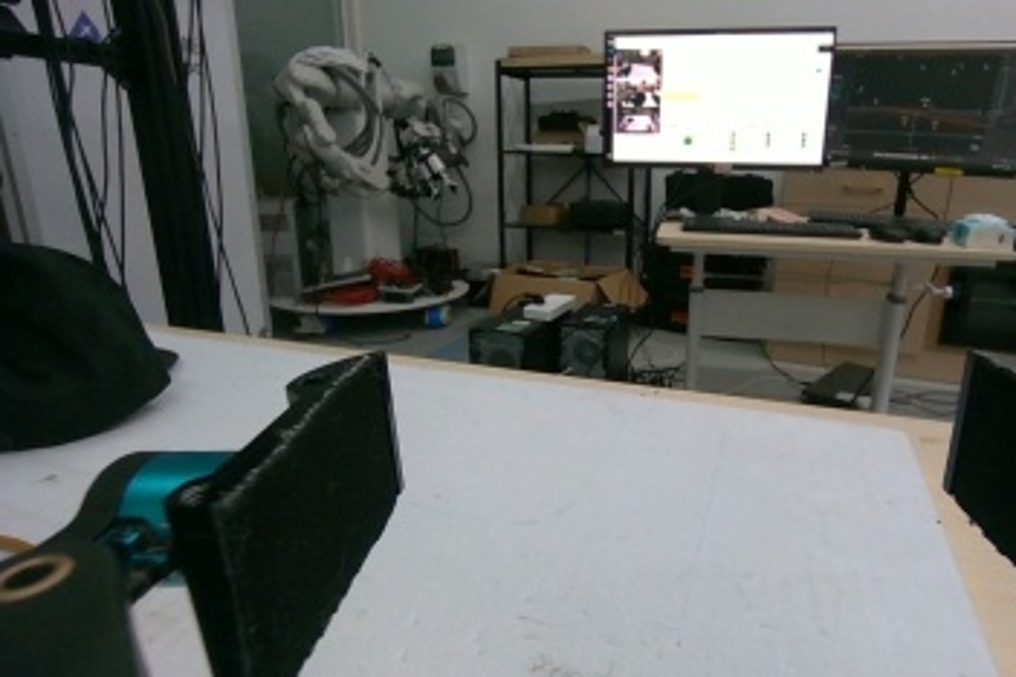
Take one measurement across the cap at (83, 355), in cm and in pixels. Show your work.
Real size ≈ 12.2 cm
Endpoints: (83, 261), (83, 438)
Apparent size = 438 - 261 = 177 px
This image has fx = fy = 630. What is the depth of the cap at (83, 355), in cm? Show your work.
Distance from the camera = focal length * real size / apparent size = 630 * 12.2 / 177 = 43.4 cm
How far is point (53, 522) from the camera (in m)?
0.322
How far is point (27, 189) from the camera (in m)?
1.666
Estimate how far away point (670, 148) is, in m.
1.773
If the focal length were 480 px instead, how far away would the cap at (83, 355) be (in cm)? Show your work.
Distance from the camera = focal length * real size / apparent size = 480 * 12.2 / 177 = 33.1 cm
